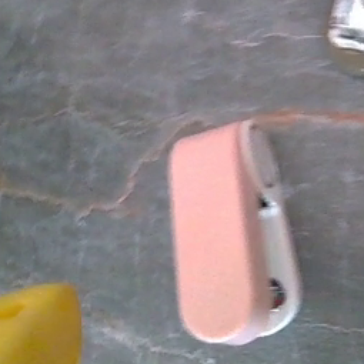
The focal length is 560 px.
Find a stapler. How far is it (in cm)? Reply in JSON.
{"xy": [226, 236], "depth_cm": 15.3}
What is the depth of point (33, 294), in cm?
8.5
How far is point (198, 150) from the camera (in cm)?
16.6
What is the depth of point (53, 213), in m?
0.217
